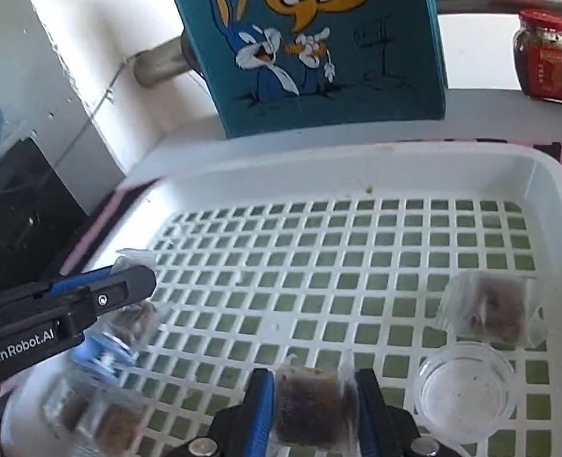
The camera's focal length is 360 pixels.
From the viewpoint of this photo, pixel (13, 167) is 400 mm away.
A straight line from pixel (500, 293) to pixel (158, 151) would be 477 mm long.
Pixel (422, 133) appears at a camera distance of 309 mm.
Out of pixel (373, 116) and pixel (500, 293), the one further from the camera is pixel (373, 116).
